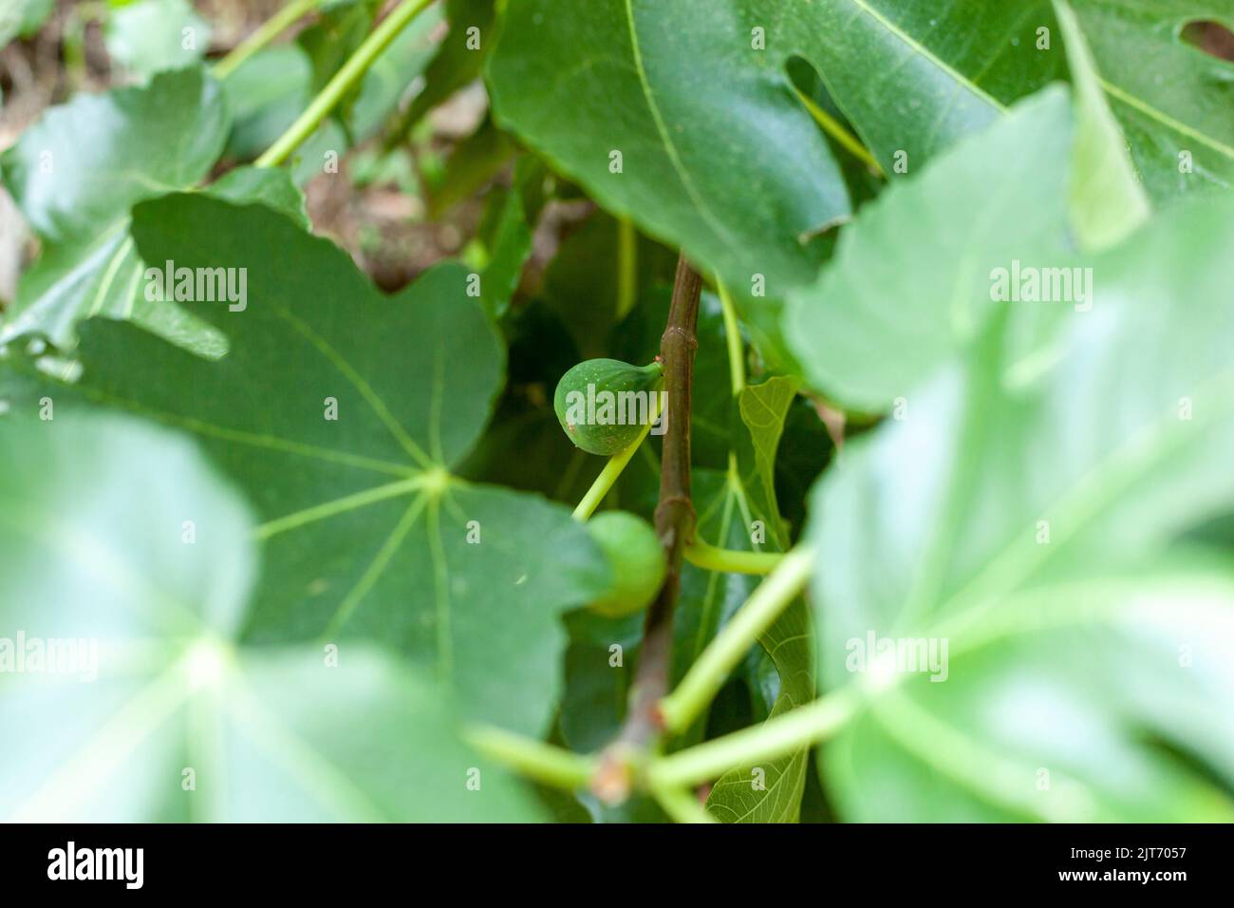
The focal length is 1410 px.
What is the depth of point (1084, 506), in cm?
26.3
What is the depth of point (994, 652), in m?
0.266
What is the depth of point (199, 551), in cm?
26.9
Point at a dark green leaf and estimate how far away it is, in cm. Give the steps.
Position in the image: (359, 463)
Edge pixels: (148, 202), (555, 695)
Size in pixels = √((555 - 148)² + (695 - 202)²) = 639 px
True size ≈ 15.5 cm
Depth = focal length × true size / size in pixels = 1410 × 15.5 / 639 = 34.2 cm
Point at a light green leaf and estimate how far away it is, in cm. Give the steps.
Position in the image: (789, 630)
Edge pixels: (759, 386), (770, 820)
Size in pixels = √((770 - 759)² + (820 - 386)²) = 434 px
True size ≈ 13.8 cm
Depth = focal length × true size / size in pixels = 1410 × 13.8 / 434 = 44.8 cm
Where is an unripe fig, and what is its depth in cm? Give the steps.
Position in the image: (606, 403)
Edge pixels: (562, 426), (663, 372)
Size in pixels = √((663 - 562)² + (426 - 372)²) = 115 px
True size ≈ 3.2 cm
Depth = focal length × true size / size in pixels = 1410 × 3.2 / 115 = 39.2 cm
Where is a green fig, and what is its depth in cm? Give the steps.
Position in the image: (627, 562)
Edge pixels: (622, 510), (630, 614)
Size in pixels = √((630 - 622)² + (614 - 510)²) = 104 px
True size ≈ 2.5 cm
Depth = focal length × true size / size in pixels = 1410 × 2.5 / 104 = 33.9 cm
